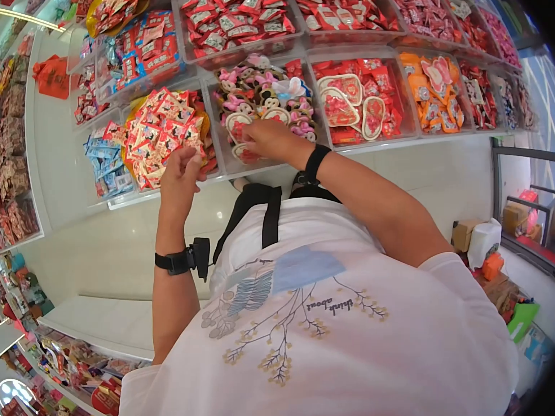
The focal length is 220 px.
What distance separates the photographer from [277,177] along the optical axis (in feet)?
5.111

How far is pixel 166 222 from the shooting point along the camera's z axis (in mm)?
323

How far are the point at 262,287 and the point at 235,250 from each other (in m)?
0.160

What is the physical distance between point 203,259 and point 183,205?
10.3cm

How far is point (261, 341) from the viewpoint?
0.150 metres

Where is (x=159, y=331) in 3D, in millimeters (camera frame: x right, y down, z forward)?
(-196, 217, 299)

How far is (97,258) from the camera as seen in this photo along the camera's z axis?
1.642 metres

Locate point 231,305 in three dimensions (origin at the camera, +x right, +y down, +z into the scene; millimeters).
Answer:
(-43, 96, 200)

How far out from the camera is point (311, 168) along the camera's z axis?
0.356m

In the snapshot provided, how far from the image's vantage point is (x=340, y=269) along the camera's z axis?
19.6 cm

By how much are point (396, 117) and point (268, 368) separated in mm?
609

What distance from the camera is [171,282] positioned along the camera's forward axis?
31.8 cm

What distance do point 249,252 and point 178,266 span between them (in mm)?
122

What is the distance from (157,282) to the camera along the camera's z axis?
1.038 feet

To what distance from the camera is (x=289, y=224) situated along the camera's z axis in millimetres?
347

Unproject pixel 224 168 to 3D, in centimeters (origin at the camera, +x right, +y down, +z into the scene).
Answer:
(-11.8, -9.0, 48.6)
